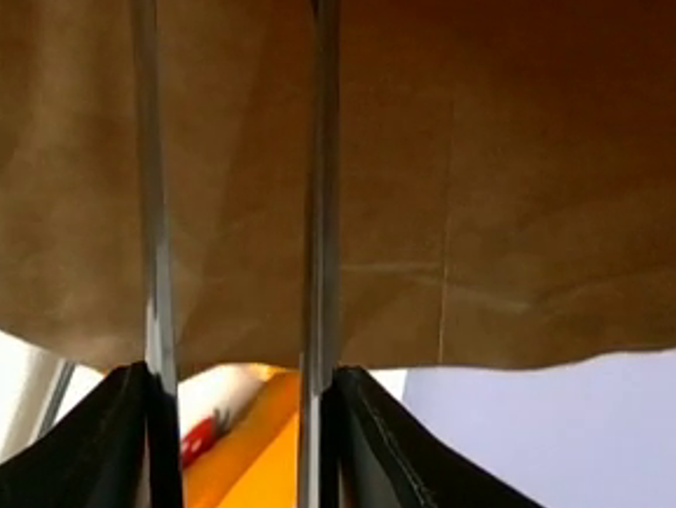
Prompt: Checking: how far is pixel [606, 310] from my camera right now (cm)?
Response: 17.1 centimetres

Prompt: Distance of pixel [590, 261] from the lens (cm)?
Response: 17.9 centimetres

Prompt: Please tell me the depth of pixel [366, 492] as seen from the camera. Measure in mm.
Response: 113 millimetres

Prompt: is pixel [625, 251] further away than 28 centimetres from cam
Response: no

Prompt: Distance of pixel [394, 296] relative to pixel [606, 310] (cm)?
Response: 4.0 centimetres

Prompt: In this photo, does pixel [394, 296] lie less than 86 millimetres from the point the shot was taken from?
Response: no

